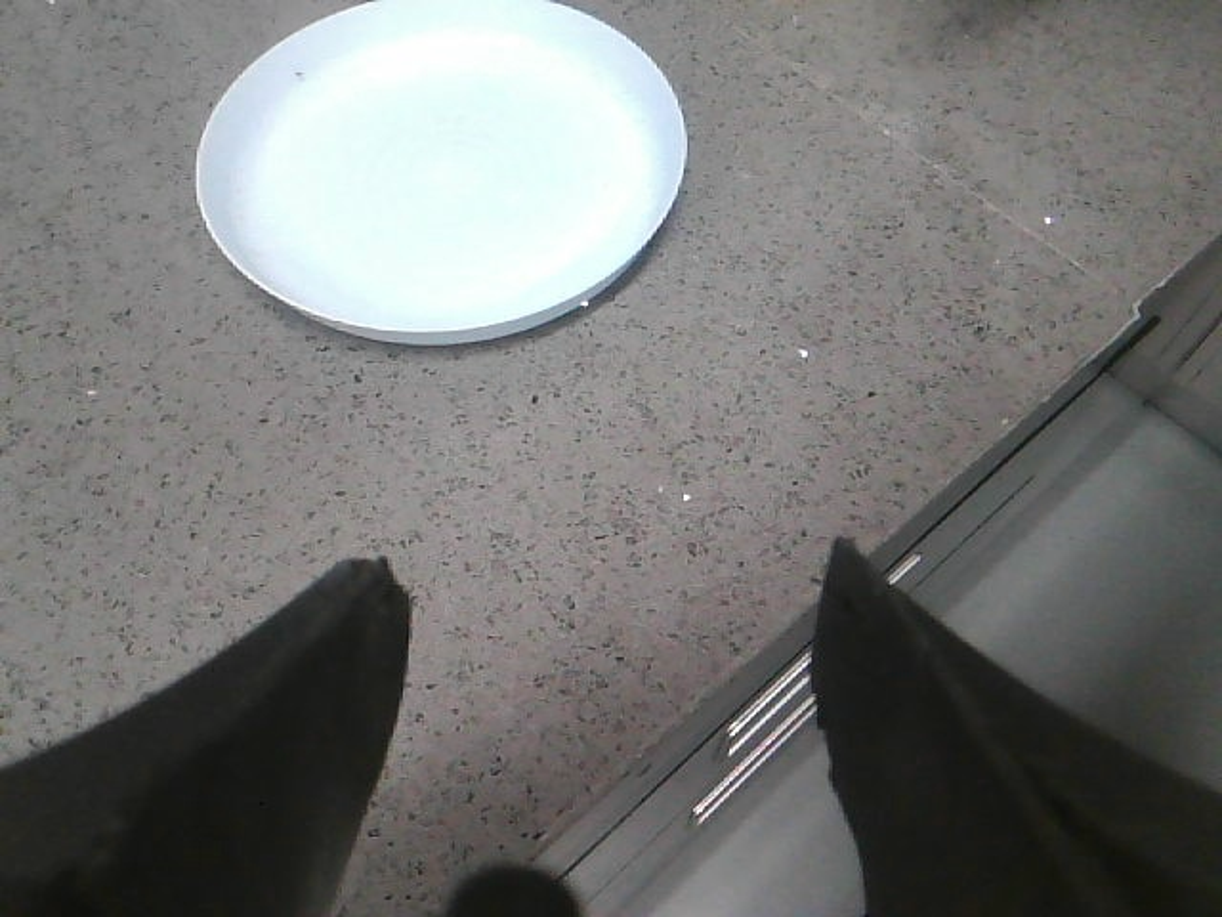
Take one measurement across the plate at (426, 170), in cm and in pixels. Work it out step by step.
Actual size ≈ 18.2 cm
Edge pixels: (197, 171), (682, 171)
Size in the image = 682 - 197 = 485 px
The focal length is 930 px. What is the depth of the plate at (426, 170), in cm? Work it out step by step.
Distance from the camera = focal length × actual size / size in the image = 930 × 18.2 / 485 = 34.9 cm
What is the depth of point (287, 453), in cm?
30.9
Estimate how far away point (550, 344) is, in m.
0.333
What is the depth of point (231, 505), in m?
0.299
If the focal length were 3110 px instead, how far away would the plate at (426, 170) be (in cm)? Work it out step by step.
Distance from the camera = focal length × actual size / size in the image = 3110 × 18.2 / 485 = 116.7 cm
